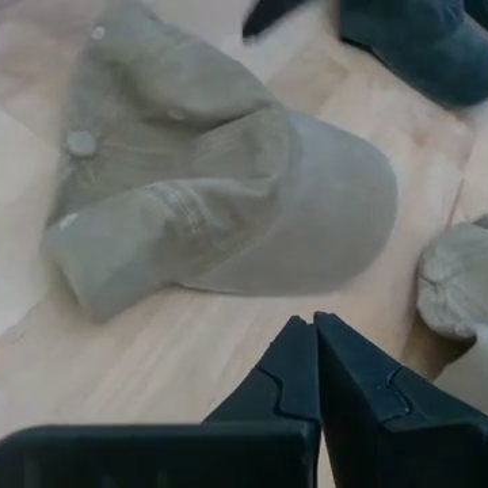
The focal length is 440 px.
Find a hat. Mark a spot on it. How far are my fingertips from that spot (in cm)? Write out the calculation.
Where the fingertips would meet: pixel (308, 325), depth ≈ 11.0 cm
Hat: pixel (224, 197), depth ≈ 21.4 cm
Forward = object depth - fingertip depth = 21.4 - 11.0 = 10.4 cm
Right of the fingertips ≈ -3.1 cm
Down from the fingertips ≈ -4.4 cm
Straight-line distance = √(forward² + right² + down²) = √(10.4² + (-3.1)² + (-4.4)²) = 11.7 cm
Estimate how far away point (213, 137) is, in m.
0.26
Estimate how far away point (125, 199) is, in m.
0.20
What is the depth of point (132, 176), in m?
0.26
